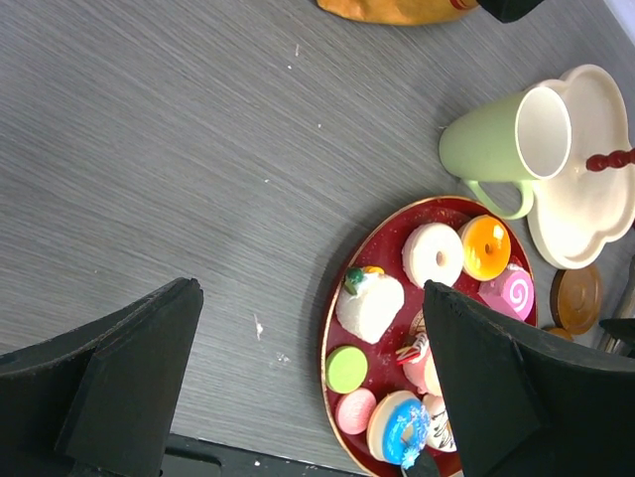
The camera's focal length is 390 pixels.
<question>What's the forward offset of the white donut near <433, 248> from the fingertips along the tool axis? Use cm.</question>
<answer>15.3 cm.</answer>
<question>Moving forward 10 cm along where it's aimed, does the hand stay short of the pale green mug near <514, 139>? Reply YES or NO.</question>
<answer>YES.</answer>
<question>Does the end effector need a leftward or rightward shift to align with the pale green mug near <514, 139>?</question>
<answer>Right.</answer>
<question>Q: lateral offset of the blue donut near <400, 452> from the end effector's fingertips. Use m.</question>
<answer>Right: 0.080 m.</answer>
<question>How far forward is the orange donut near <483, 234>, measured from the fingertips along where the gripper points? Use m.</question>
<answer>0.185 m.</answer>
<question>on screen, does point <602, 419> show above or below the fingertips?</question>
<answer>Below.</answer>
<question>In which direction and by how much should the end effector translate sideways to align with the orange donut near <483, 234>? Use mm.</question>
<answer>Right: 180 mm.</answer>
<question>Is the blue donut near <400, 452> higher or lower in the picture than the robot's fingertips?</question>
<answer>Lower.</answer>
